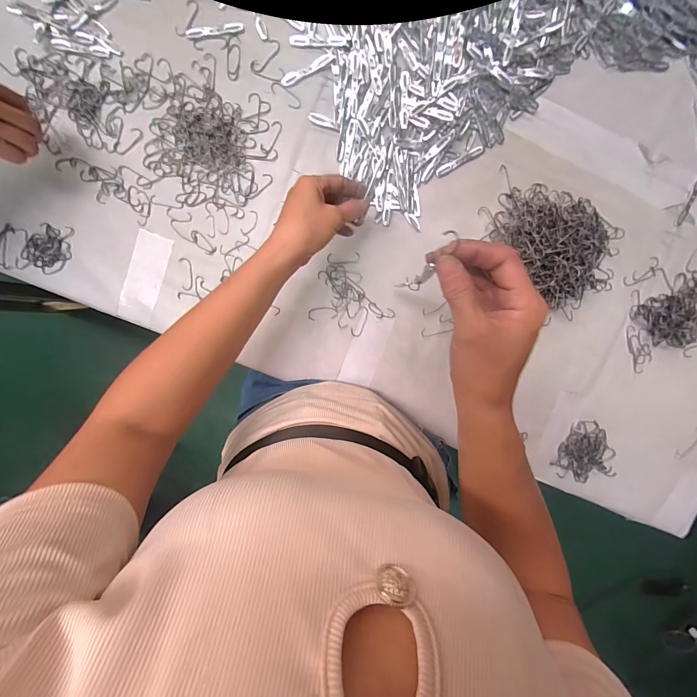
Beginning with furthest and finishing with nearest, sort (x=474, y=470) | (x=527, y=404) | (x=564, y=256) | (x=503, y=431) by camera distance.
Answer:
(x=527, y=404)
(x=564, y=256)
(x=474, y=470)
(x=503, y=431)

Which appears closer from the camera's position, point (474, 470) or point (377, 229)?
point (474, 470)

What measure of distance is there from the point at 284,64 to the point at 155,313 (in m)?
0.353

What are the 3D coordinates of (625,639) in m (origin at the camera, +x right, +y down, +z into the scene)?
(1.171, 1.234, 1.399)

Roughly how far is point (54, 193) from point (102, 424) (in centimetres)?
35.2

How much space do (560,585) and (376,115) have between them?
0.522 metres

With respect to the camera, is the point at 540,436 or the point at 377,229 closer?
the point at 377,229

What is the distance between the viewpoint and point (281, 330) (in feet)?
1.468

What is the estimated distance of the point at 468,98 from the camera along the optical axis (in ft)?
1.344

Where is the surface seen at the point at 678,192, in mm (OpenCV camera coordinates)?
(444, -209, 443)

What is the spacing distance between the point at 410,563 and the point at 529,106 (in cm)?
52.6

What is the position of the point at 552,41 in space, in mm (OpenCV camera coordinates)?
(254, -381, 411)

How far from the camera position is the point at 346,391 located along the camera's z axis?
416 millimetres

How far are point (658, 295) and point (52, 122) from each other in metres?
0.825

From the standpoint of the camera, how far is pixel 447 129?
1.364 feet

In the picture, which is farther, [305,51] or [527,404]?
[527,404]

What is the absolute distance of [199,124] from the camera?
1.346 ft

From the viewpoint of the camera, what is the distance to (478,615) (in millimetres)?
163

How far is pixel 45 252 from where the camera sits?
0.428m

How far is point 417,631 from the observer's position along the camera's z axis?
14.7 cm

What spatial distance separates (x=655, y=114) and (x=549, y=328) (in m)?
0.306

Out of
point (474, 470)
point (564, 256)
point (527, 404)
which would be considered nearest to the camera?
point (474, 470)

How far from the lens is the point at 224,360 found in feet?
1.004
